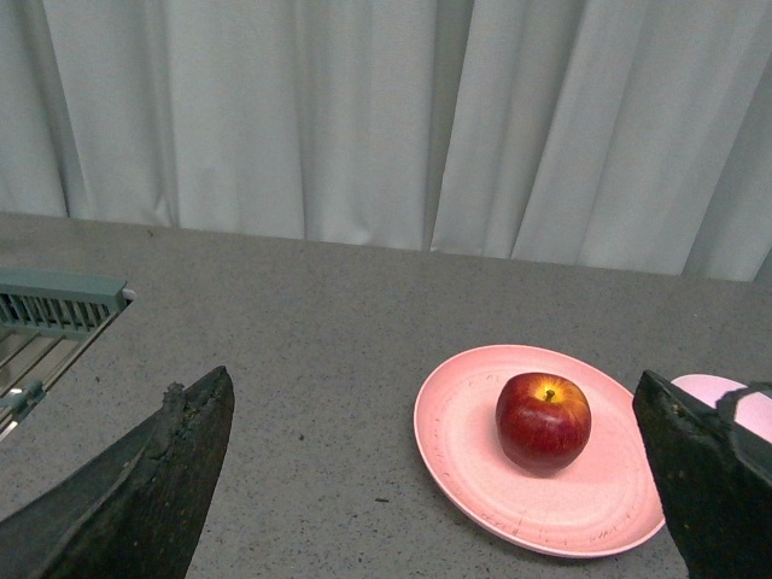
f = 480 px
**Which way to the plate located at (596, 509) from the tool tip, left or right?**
right

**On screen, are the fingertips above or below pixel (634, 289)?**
below

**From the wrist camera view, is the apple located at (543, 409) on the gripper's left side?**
nope

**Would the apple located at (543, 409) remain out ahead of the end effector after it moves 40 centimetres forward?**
nope

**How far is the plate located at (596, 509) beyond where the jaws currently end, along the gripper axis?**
approx. 17.4 centimetres

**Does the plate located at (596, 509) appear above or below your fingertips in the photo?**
below

